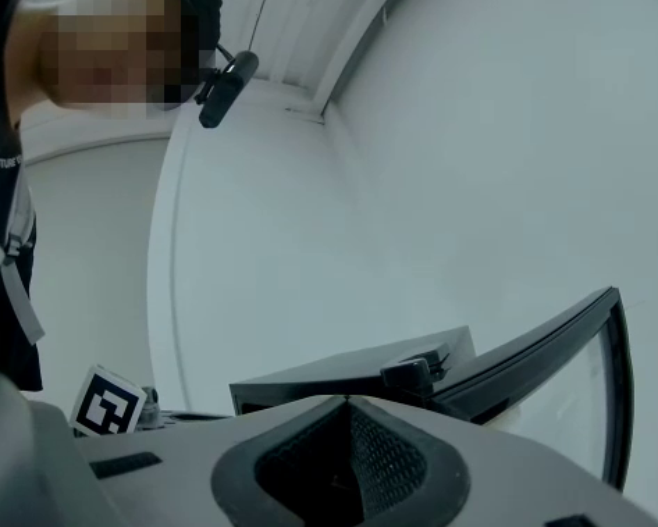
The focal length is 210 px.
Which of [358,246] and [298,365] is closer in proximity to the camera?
[298,365]

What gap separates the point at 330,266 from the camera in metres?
1.008

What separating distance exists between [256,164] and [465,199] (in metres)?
1.044

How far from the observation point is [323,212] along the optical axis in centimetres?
114.1

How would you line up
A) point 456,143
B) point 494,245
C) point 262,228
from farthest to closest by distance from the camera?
point 262,228 > point 456,143 > point 494,245

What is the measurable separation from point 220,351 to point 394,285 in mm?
814

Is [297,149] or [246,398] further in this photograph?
[297,149]

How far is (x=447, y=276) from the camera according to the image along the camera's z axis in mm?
767

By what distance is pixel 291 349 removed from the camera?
2.544ft

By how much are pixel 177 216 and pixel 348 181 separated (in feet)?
3.097

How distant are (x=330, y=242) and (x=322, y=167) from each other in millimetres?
556

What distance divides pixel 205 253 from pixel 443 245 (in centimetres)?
97.1

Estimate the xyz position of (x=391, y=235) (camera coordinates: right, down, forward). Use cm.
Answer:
(31.1, -14.4, 103.0)

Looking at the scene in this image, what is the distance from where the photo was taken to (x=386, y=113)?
1.046 m

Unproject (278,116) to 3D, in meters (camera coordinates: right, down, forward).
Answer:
(-0.372, -1.080, 1.408)

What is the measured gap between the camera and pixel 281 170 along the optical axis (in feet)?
3.843

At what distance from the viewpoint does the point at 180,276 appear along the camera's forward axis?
74.2 cm

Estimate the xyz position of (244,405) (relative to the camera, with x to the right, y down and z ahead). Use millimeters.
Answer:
(-138, 217, 274)

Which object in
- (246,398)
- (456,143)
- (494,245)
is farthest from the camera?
(456,143)

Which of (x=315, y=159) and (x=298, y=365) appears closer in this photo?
(x=298, y=365)

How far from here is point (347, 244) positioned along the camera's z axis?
110.6cm

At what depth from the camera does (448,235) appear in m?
0.767

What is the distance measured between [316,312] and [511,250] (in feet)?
2.541
